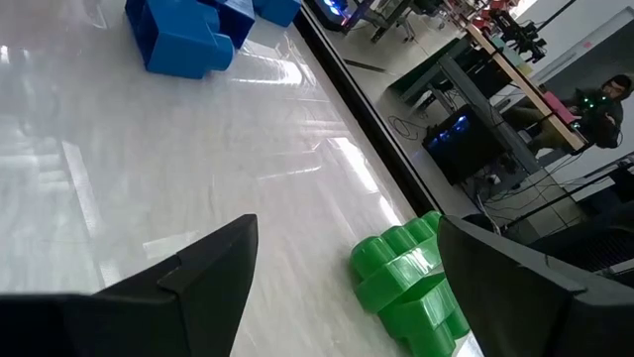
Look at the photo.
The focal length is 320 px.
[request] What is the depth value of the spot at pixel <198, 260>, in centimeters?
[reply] 7.0
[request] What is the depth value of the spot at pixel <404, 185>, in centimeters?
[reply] 31.5
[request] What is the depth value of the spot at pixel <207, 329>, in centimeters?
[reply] 6.9
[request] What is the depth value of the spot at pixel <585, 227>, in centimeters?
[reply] 94.1
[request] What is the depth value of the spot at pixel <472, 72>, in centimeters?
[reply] 280.0
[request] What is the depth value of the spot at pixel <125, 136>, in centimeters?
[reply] 17.5
